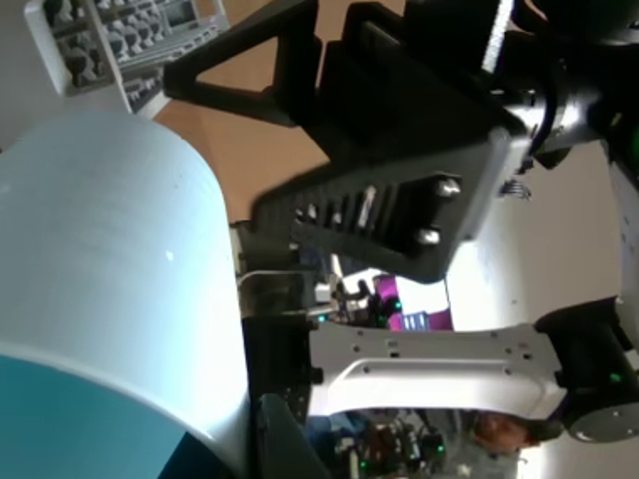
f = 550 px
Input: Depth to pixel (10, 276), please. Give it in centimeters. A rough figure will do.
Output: Depth: 6 centimeters.
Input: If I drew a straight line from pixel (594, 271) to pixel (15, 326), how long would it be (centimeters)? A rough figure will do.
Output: They're about 459 centimeters apart.
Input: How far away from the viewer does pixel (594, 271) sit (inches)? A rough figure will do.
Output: Close to 165 inches.
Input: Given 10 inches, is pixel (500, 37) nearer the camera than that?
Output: yes
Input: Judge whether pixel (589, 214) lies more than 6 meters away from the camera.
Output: no
